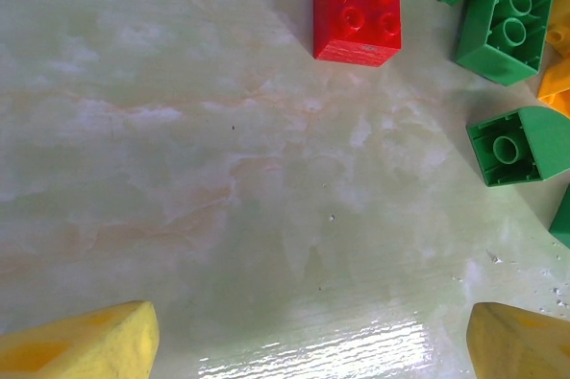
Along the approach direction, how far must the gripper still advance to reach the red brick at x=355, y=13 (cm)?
9
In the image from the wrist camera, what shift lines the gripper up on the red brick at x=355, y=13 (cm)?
2 right, then 6 up
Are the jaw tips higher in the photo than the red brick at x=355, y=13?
no
